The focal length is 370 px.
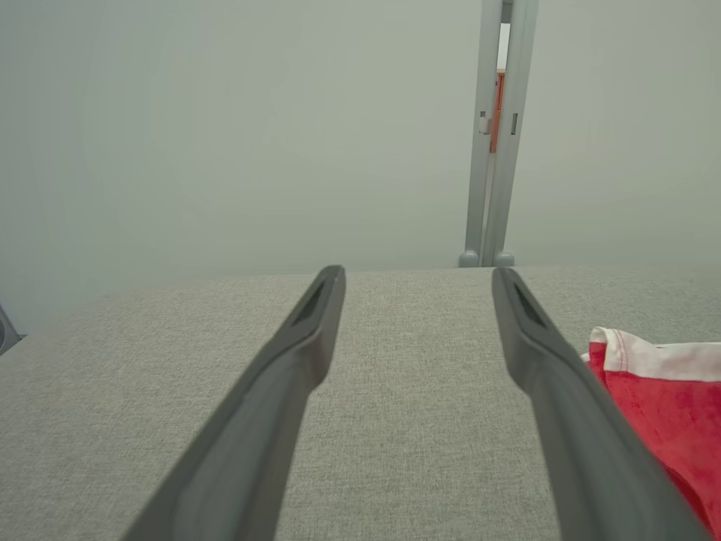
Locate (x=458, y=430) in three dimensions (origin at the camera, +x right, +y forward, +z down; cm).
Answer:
(6.0, 21.9, 9.7)

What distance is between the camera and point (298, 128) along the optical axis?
2.022 feet

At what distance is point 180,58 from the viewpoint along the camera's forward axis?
0.576m

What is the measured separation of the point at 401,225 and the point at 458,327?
1.350ft

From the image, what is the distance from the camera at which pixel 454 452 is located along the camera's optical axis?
208 millimetres

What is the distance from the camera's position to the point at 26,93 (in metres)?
0.611

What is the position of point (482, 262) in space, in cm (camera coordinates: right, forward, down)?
(24.7, 71.7, -1.6)

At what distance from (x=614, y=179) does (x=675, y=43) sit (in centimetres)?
22.9

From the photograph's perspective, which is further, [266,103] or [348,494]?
[266,103]

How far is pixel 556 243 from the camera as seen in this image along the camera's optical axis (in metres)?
0.681

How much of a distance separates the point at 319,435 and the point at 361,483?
41 millimetres

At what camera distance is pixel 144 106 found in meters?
0.614

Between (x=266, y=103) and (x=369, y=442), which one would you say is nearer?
(x=369, y=442)

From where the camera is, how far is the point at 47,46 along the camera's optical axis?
22.68 inches

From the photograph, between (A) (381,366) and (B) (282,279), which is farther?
(B) (282,279)

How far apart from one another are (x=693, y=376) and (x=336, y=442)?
0.231 meters

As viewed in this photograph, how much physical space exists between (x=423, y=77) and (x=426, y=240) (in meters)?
0.287

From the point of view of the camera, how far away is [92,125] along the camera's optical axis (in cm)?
63.3

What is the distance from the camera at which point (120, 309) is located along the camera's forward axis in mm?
390

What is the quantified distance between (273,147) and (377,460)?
1.810 ft

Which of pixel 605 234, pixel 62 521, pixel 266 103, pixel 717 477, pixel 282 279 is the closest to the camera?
pixel 717 477

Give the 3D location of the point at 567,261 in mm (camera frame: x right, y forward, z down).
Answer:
(419, 696, -17)

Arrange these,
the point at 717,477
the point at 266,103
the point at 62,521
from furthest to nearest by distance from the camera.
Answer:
1. the point at 266,103
2. the point at 62,521
3. the point at 717,477
